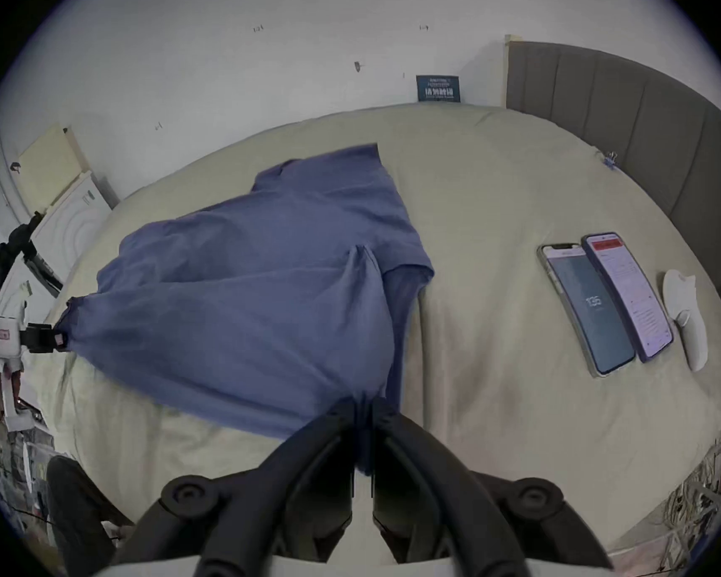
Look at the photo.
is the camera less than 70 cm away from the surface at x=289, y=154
Yes
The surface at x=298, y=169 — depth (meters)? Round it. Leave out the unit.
0.32
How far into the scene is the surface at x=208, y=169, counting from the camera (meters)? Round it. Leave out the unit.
0.60
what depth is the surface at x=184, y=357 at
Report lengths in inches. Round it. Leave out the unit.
7
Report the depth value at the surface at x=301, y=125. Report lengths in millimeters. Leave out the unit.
711
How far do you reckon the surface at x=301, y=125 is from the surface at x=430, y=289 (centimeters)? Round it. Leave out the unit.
83
